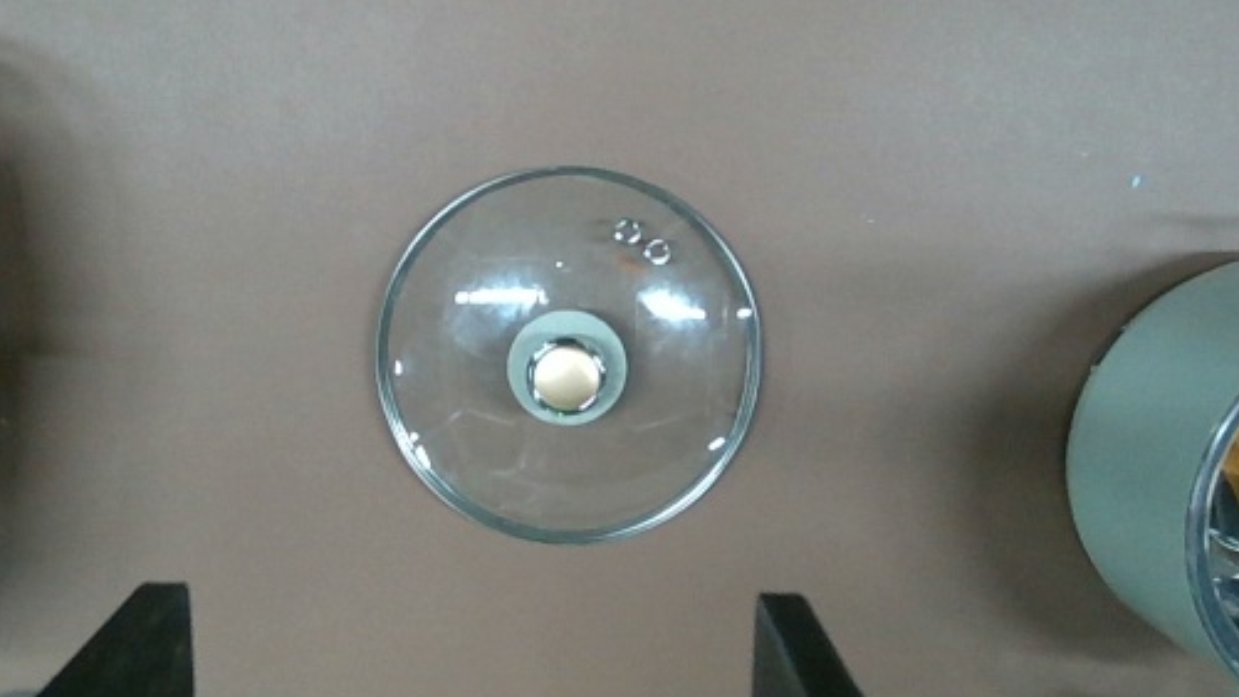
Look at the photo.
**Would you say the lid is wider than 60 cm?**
Nope

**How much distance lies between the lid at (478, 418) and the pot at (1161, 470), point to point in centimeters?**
Approximately 38.1 cm

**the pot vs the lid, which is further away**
The lid

